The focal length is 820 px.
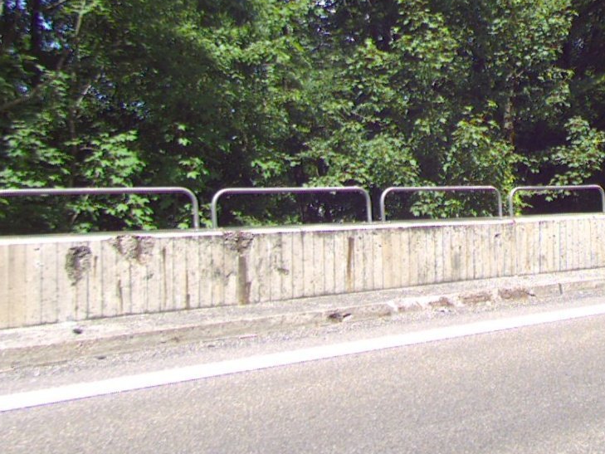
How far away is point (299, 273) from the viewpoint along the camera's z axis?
27.8 feet

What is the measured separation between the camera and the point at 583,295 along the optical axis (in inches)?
361

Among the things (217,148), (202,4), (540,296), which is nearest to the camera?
(540,296)

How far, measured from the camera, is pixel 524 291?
30.3ft

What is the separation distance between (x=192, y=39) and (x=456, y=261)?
8028 mm

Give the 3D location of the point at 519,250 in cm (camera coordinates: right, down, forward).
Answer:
(272, 29, 1013)

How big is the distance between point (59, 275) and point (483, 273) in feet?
16.0

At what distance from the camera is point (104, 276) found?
750 centimetres

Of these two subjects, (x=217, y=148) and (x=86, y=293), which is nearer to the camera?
(x=86, y=293)

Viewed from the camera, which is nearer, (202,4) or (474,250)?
(474,250)

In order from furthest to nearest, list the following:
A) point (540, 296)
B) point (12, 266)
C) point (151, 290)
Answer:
point (540, 296)
point (151, 290)
point (12, 266)

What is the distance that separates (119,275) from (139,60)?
28.1 feet

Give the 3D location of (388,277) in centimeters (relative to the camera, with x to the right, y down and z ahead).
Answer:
(97, 53, 909)

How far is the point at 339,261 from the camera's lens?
28.7 feet

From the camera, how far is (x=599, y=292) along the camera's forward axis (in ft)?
30.7

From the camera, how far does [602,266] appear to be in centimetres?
1063

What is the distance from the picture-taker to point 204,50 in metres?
15.5

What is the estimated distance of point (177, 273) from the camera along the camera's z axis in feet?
25.7

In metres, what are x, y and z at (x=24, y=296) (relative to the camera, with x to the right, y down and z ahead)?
(-2.23, 0.53, 7.18)

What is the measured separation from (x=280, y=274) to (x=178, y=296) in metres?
1.07

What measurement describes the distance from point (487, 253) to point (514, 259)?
0.45 meters

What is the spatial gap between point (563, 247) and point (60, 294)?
634 centimetres

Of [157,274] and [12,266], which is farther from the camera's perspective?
[157,274]
